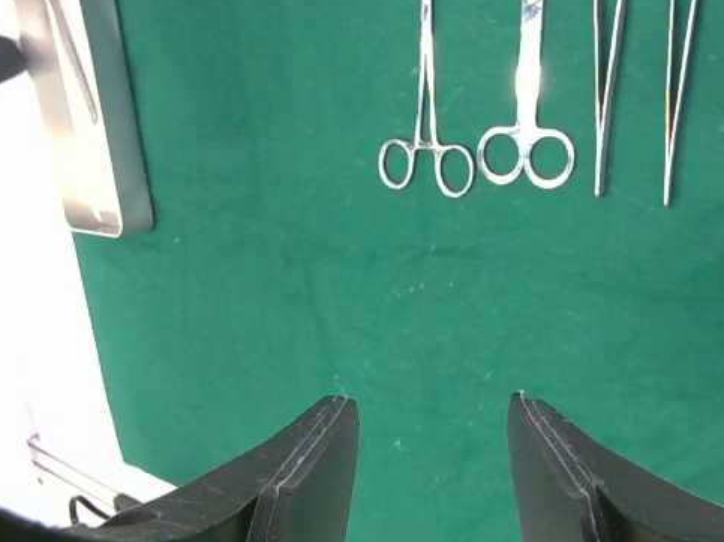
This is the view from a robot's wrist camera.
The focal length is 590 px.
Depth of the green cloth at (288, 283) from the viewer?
42 centimeters
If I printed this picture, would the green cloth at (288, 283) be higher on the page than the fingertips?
yes
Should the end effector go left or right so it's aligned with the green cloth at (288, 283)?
left
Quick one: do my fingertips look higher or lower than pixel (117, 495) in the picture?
higher
